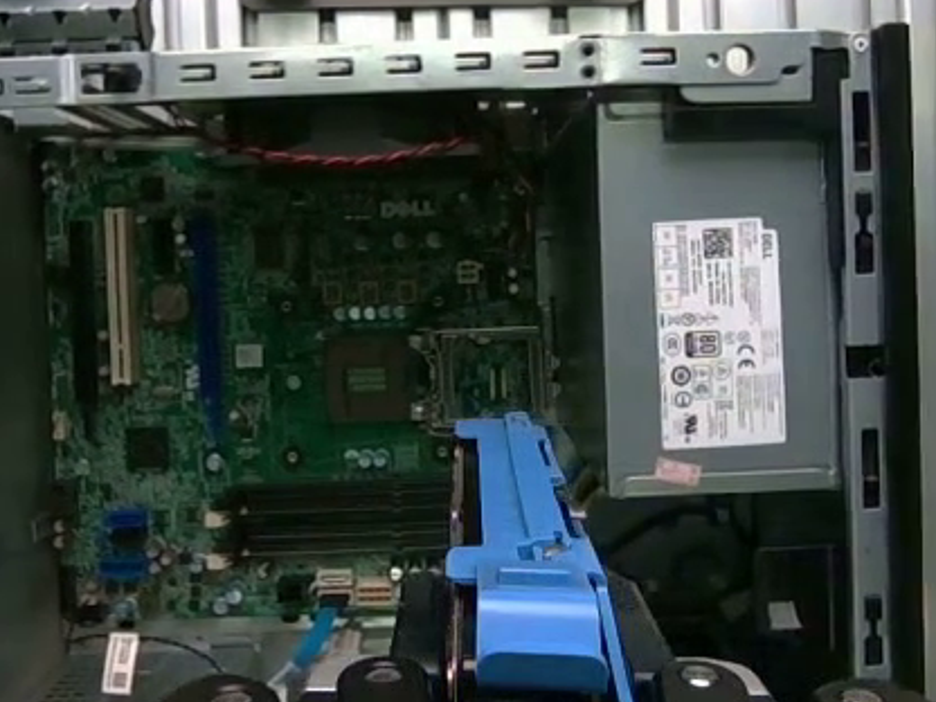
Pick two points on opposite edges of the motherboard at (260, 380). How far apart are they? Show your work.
Physical span ≈ 24.5 cm
Edges: (53, 383), (546, 376)
Span in the image = sqrt((546 - 53)^2 + (383 - 376)^2) = 493 px
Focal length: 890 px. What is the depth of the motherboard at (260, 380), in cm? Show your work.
Depth = focal length * physical span / span in the image = 890 * 24.5 / 493 = 44.2 cm
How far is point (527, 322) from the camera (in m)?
0.443
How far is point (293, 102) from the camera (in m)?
0.297
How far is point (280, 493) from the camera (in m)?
0.442
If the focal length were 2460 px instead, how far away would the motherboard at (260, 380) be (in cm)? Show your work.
Depth = focal length * physical span / span in the image = 2460 * 24.5 / 493 = 122.3 cm
